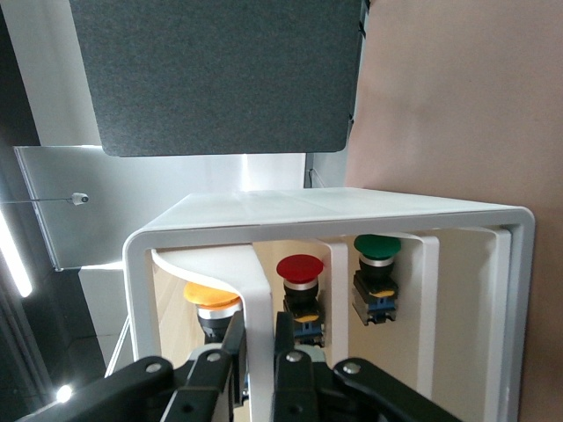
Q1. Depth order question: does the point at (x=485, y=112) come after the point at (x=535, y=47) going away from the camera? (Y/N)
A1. Y.

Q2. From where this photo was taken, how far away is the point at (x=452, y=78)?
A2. Around 35.0 cm.

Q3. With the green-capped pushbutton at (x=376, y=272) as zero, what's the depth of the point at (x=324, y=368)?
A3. Around -16.7 cm.

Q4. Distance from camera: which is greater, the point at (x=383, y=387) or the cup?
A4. Not in frame.

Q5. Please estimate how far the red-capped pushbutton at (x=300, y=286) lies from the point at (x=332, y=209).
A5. Around 6.8 cm.

